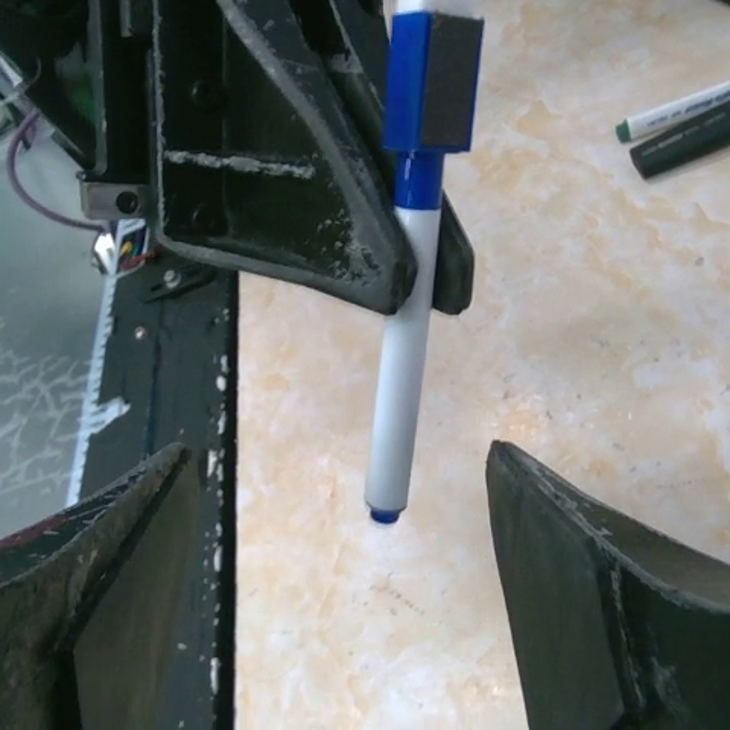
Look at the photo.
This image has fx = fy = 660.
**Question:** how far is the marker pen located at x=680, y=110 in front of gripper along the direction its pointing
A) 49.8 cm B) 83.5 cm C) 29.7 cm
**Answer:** C

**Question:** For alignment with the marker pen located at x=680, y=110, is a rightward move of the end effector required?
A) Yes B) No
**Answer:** A

